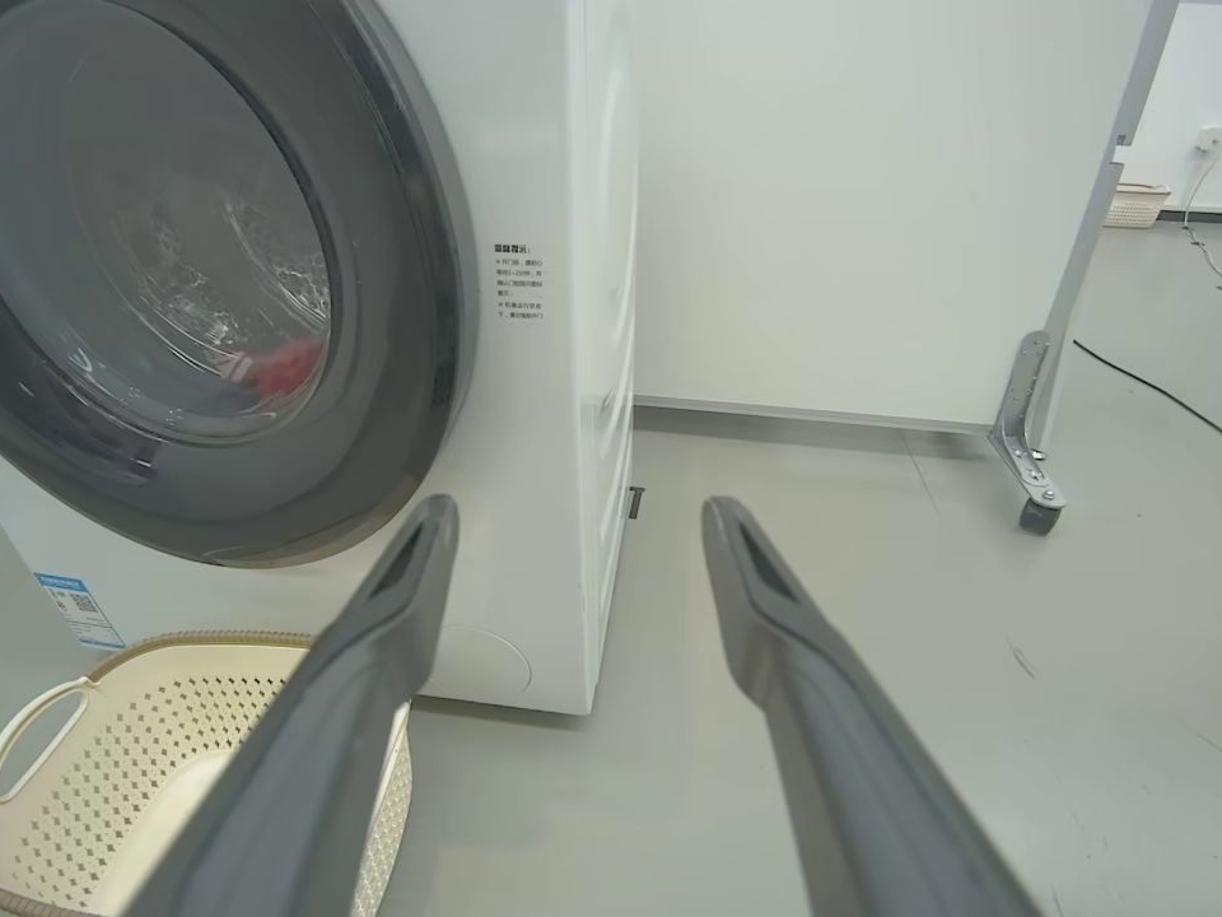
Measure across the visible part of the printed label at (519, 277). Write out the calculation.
Real size ~ 4.5 cm
Opposite edges: (519, 243), (519, 321)
Size in the image = 321 - 243 = 78 px
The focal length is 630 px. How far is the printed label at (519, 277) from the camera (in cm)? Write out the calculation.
Distance from the camera = focal length * real size / size in the image = 630 * 4.5 / 78 = 36.3 cm
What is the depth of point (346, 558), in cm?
52.8
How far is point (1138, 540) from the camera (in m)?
0.814
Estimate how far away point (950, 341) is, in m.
0.883
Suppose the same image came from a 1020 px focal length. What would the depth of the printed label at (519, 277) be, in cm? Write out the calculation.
Distance from the camera = focal length * real size / size in the image = 1020 * 4.5 / 78 = 58.8 cm
